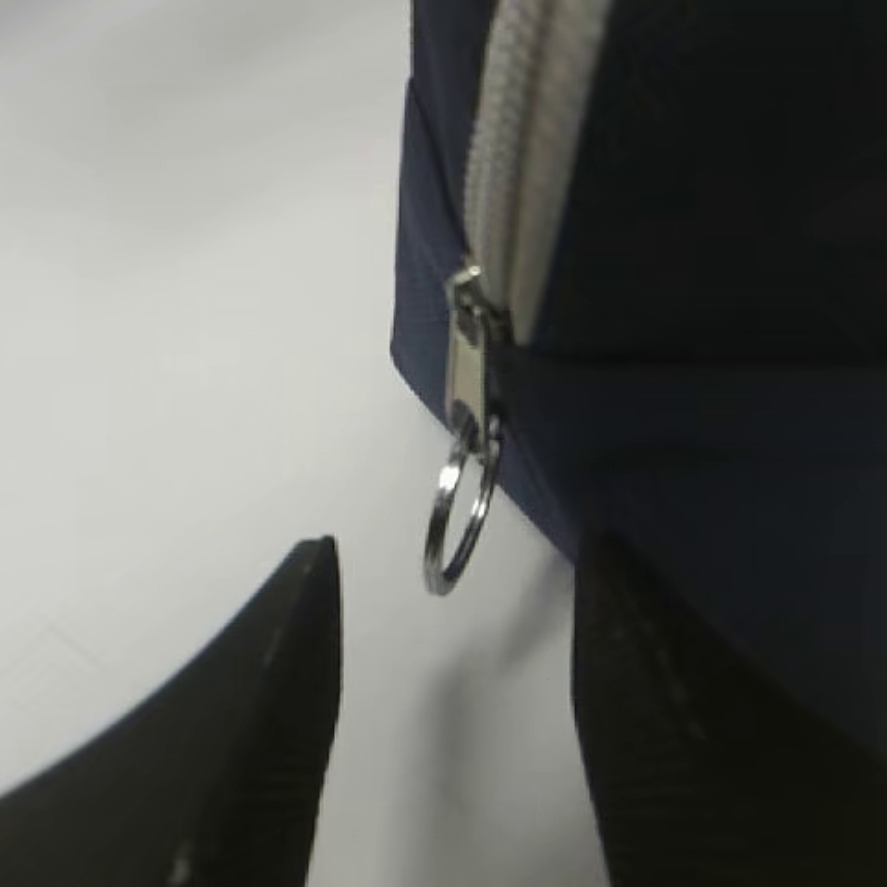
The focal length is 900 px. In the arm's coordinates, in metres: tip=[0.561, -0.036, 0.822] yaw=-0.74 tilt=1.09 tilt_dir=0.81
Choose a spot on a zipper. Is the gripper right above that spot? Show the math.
Zipper: at (547, 47)
Going straight down, the gripper lands at: (437, 748)
Gap right in the picture ≈ 0.004 m
Gap up in the picture ≈ 0.015 m
Picture right, in the arm's axes = (cos(yaw), sin(yaw)) = (cos(-0.74), sin(-0.74)) = (0.738, -0.674)
Picture up, in the arm's axes = (-sin(yaw), cos(yaw)) = (0.674, 0.738)
Move = gap right · picture right + gap up · picture up = 0.004 · (0.738, -0.674) + 0.015 · (0.674, 0.738) = (0.013, 0.008) m
Goal = tip + move = (0.561, -0.036) + (0.013, 0.008) = (0.574, -0.028) m
Distance to move = √(0.013² + 0.008²) = 0.015 m
Lined up (within 0.02 m)? 0.015 < 0.02, so yes
